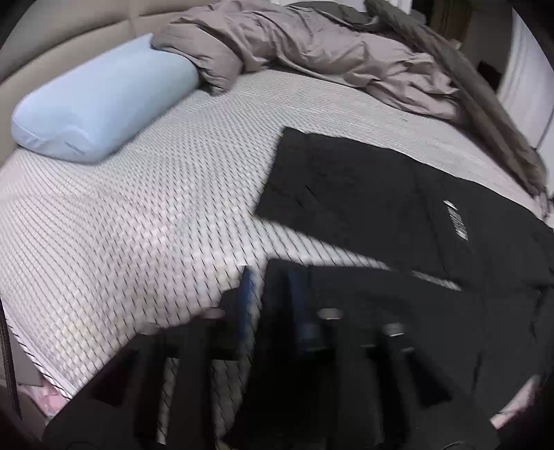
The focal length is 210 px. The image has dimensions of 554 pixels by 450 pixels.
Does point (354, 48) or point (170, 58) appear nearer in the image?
point (170, 58)

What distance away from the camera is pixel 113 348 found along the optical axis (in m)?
0.112

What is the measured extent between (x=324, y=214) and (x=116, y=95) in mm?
363

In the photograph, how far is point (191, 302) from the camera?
6.00 inches

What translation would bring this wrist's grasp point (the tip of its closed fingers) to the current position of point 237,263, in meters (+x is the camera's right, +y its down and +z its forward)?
(-0.029, 0.001, 0.046)

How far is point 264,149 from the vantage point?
0.285 m

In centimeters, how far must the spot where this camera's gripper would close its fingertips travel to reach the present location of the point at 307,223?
8.2

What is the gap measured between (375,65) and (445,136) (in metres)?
0.285

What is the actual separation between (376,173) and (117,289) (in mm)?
321

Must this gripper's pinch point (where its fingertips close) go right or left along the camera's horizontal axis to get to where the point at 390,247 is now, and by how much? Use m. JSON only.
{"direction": "right", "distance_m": 0.119}

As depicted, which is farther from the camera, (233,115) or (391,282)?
(233,115)

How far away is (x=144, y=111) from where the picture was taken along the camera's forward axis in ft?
0.930

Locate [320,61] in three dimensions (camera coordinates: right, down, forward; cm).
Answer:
(13.5, -44.3, 45.6)

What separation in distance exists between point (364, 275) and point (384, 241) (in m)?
0.048

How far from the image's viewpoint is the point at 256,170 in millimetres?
254

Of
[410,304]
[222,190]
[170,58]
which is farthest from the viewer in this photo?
[170,58]

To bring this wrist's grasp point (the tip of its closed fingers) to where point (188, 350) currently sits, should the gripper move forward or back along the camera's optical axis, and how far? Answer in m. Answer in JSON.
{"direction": "back", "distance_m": 0.074}

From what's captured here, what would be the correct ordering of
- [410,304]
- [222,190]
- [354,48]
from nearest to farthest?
1. [410,304]
2. [222,190]
3. [354,48]

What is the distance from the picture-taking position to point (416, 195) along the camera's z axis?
0.240 meters

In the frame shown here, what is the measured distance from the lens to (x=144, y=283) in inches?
6.02

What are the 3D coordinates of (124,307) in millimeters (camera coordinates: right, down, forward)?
(-123, 72, 136)

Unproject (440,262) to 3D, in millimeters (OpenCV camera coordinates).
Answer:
(190, 47, 181)

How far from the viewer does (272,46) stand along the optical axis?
444 mm

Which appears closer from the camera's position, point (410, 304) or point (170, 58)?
point (410, 304)

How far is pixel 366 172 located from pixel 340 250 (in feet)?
0.415

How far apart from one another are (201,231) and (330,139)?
21.8cm

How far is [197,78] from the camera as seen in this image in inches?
15.29
